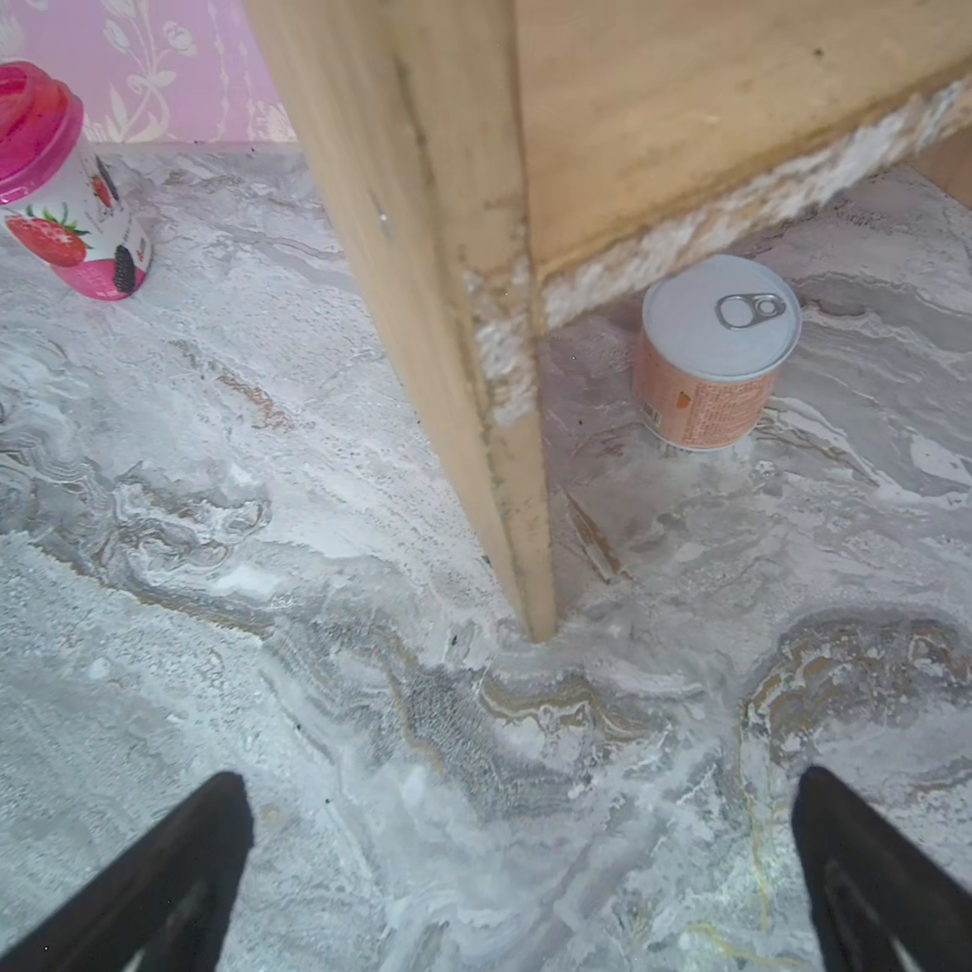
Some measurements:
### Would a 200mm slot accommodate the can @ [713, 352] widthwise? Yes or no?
yes

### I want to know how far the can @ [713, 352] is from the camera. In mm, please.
265mm

